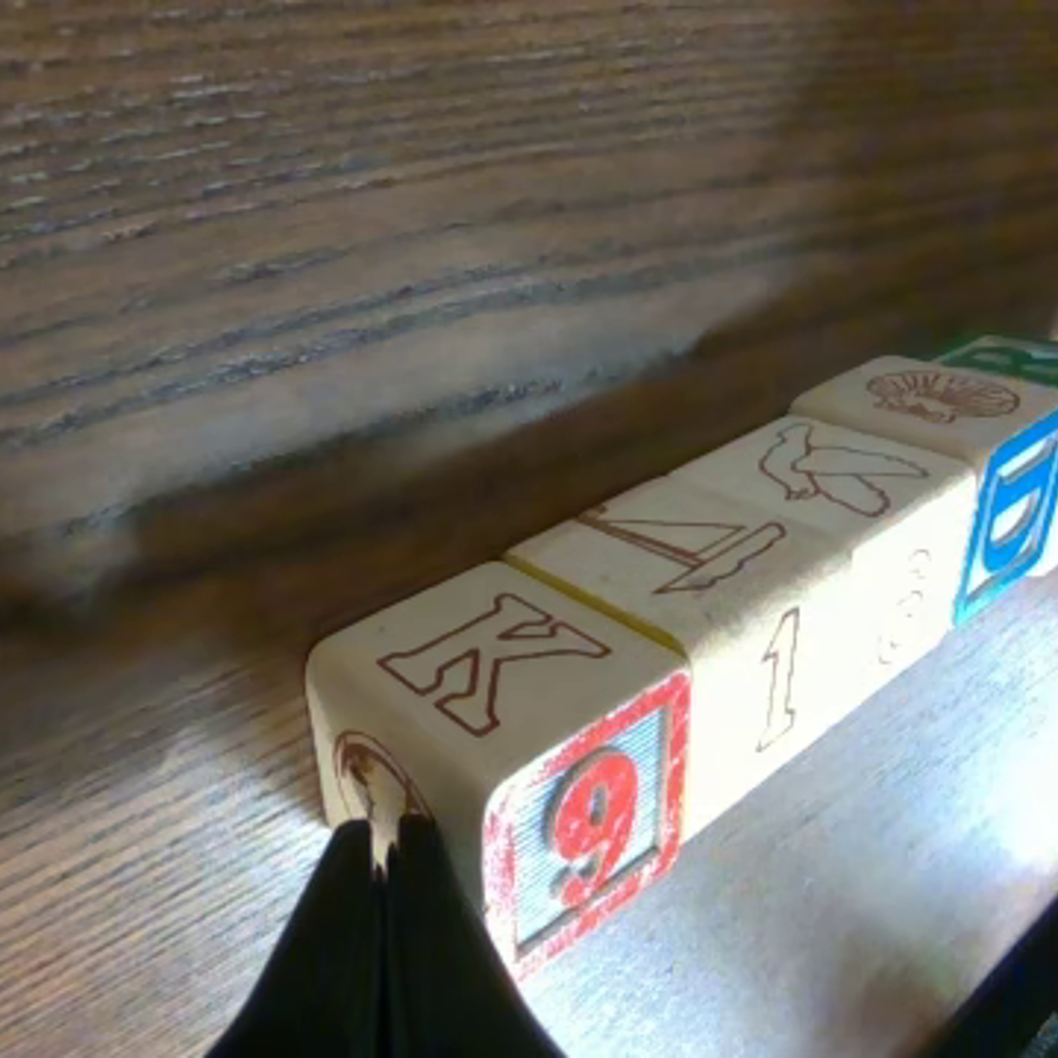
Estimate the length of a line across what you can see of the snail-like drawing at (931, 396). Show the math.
Actual size ≈ 2.0 cm
Edges: (874, 396), (1015, 396)
Size in the image = 1015 − 874 = 141 px
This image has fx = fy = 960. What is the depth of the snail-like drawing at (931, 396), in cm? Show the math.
Distance = focal length × actual size / size in the image = 960 × 2.0 / 141 = 13.6 cm
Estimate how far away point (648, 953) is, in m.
0.186
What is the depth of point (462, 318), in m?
0.105
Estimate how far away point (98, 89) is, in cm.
7.5
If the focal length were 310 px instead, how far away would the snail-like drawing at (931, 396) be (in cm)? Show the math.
Distance = focal length × actual size / size in the image = 310 × 2.0 / 141 = 4.4 cm
